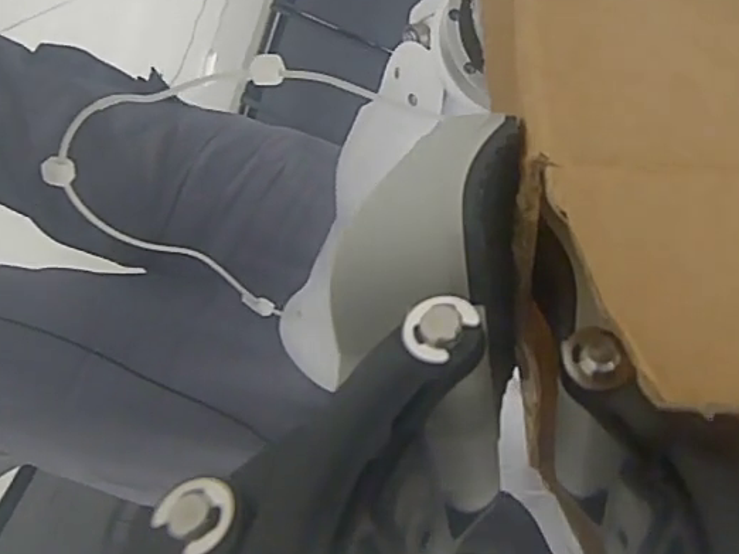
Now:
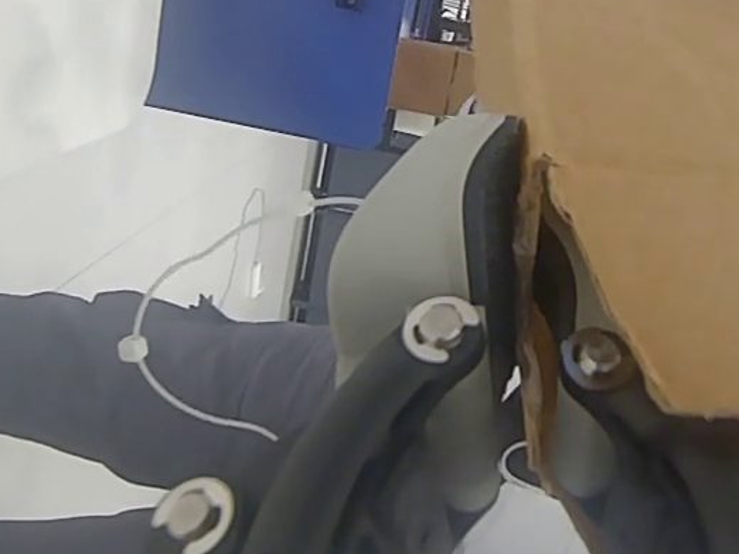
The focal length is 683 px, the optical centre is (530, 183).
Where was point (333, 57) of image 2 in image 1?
out of view
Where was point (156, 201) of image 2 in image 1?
out of view
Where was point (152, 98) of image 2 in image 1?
out of view
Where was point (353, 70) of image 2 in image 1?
out of view
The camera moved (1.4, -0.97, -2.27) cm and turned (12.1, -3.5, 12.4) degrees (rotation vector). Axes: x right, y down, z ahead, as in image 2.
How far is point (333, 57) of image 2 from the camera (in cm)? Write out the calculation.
Same point in image 1: out of view, so can't triangulate
Depth ≈ 63.9 cm
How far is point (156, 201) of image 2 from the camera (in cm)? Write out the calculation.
Same point in image 1: out of view, so can't triangulate
Depth ≈ 218.5 cm
